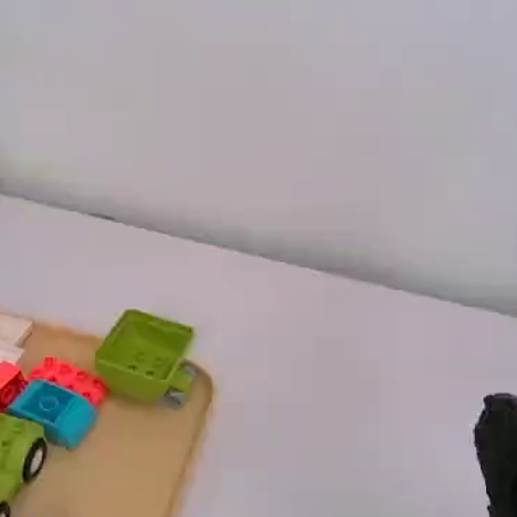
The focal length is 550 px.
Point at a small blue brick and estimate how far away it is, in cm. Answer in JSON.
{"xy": [46, 404], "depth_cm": 41.1}
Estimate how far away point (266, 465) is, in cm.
40.5
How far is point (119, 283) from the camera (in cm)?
56.5
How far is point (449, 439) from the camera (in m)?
0.433
